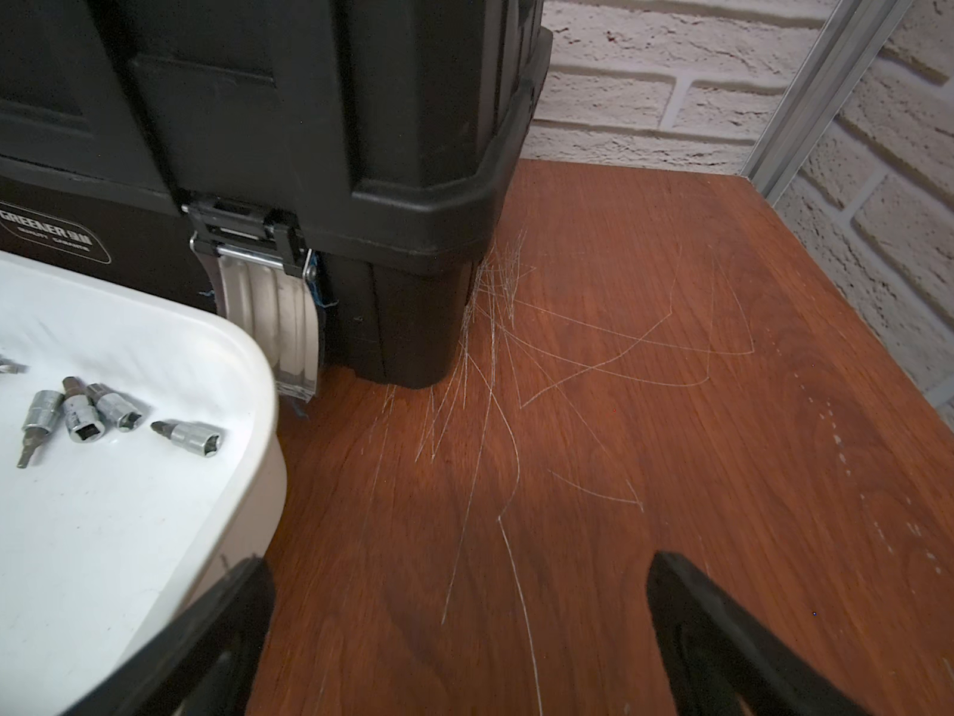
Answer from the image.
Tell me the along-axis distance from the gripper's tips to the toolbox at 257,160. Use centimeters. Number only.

7.1

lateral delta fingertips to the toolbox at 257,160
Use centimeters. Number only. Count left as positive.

6.4

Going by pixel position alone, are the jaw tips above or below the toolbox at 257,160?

below

